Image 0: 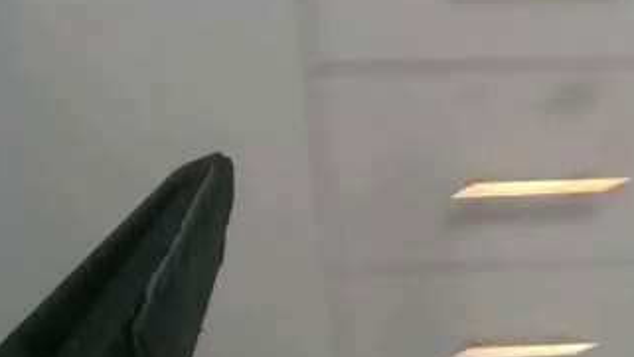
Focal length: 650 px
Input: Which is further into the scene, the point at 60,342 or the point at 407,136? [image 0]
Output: the point at 407,136
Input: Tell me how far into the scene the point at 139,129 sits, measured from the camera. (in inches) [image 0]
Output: about 25.0 in
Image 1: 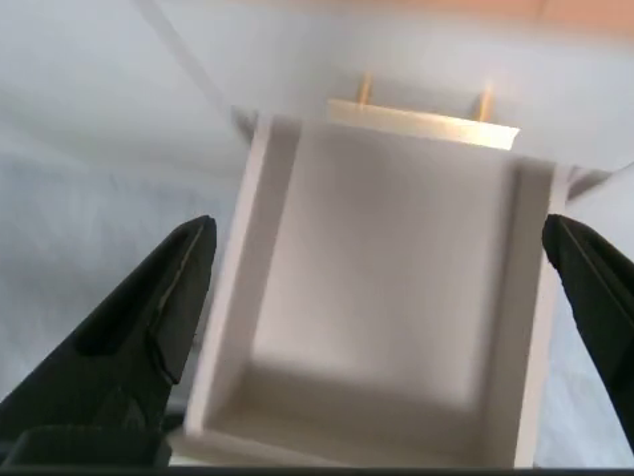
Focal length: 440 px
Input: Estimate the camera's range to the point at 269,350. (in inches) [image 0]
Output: about 31.1 in
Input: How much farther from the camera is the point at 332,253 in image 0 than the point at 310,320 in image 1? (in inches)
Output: 3.9 in
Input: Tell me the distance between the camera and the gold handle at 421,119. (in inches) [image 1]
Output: about 13.9 in
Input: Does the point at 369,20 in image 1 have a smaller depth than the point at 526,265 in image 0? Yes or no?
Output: yes
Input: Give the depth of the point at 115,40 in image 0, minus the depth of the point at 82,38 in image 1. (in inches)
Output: 9.3 in
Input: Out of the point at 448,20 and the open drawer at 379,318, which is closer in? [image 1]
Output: the point at 448,20
